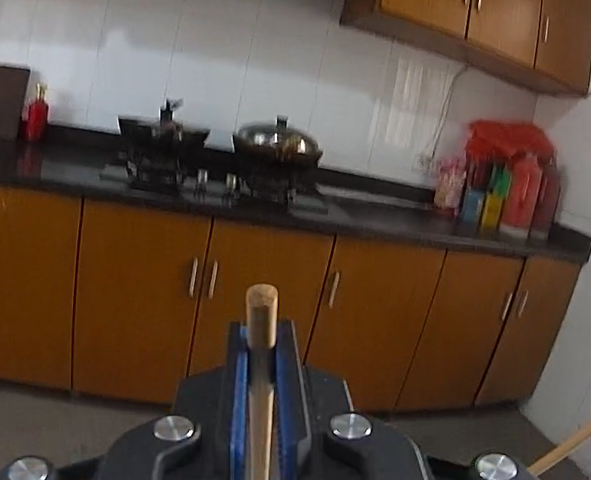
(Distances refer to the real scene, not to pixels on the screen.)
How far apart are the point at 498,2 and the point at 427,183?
2.906 ft

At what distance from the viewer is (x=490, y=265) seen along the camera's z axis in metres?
1.64

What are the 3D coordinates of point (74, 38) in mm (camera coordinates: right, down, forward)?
(-867, -797, 1592)

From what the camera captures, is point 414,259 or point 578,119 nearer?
point 414,259

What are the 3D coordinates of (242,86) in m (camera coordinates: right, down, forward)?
(-0.209, -0.614, 1.810)

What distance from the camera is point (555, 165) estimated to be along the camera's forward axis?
1.92 meters

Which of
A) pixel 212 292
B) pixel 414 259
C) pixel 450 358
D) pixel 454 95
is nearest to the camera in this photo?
pixel 212 292

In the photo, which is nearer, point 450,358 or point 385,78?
point 450,358

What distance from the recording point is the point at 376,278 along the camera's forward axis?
5.035 ft

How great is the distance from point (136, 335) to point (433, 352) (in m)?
1.06

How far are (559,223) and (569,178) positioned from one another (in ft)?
0.70

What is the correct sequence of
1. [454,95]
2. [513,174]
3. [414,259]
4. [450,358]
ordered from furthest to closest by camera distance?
[454,95] > [513,174] > [450,358] > [414,259]

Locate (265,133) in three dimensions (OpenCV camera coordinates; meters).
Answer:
(-0.097, -0.356, 1.545)

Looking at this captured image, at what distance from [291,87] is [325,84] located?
14.9 centimetres

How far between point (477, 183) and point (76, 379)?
71.80 inches

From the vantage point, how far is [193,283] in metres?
1.39

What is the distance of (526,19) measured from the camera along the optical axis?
5.319 feet

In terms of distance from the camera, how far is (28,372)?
53.16 inches

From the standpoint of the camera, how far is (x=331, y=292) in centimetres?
150.8

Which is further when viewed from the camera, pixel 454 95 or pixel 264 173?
pixel 454 95

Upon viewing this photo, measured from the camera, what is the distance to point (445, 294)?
5.326ft

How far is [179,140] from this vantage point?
55.89 inches

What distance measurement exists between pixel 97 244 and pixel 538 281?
5.317 feet
